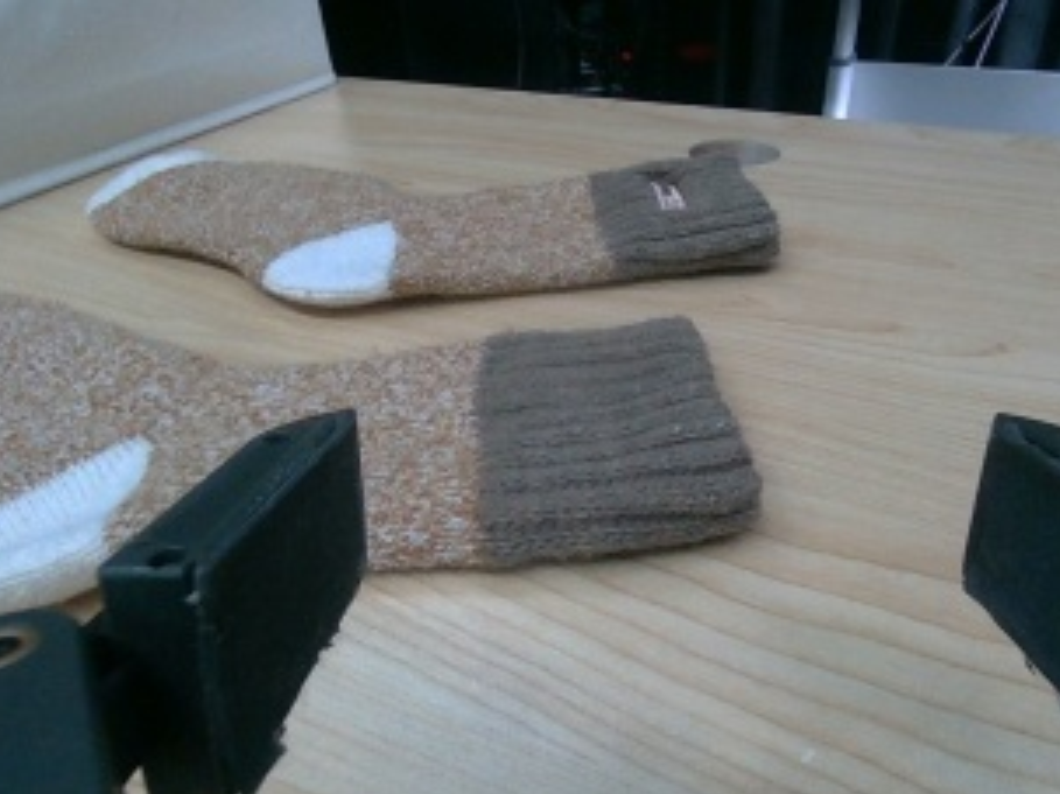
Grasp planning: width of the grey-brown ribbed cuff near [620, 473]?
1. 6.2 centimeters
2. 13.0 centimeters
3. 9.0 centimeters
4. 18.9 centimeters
1
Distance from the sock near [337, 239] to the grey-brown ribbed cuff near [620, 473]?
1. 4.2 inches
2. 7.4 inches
2
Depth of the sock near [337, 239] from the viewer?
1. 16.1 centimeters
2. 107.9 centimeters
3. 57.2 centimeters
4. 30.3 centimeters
4
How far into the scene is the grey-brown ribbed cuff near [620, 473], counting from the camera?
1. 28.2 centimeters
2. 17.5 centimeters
2
